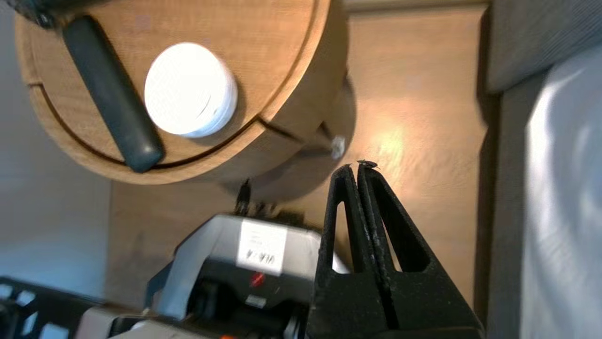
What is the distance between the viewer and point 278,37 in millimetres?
289

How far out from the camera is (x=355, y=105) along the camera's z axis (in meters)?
0.874

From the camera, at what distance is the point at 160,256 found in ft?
3.231

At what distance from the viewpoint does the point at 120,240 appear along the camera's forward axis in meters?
1.032

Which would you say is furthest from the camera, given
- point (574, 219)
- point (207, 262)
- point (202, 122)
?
point (207, 262)

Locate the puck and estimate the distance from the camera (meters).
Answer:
(191, 88), 0.272 meters

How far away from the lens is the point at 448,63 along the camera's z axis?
0.808 m

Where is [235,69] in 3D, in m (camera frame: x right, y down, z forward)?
(-0.067, -0.101, 0.302)

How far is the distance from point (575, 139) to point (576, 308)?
0.226 meters

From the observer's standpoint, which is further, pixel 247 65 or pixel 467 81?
pixel 467 81

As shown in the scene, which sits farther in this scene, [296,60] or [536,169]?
[536,169]

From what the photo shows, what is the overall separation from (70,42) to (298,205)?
0.644 metres

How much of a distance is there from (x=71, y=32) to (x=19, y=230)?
0.745 m

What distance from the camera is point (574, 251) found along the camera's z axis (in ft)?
1.332

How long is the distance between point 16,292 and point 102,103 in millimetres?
401

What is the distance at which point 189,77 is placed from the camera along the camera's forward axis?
0.888 feet

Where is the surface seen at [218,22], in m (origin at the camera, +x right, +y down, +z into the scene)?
(-0.084, -0.148, 0.303)

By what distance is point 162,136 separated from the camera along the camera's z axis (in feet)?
1.108
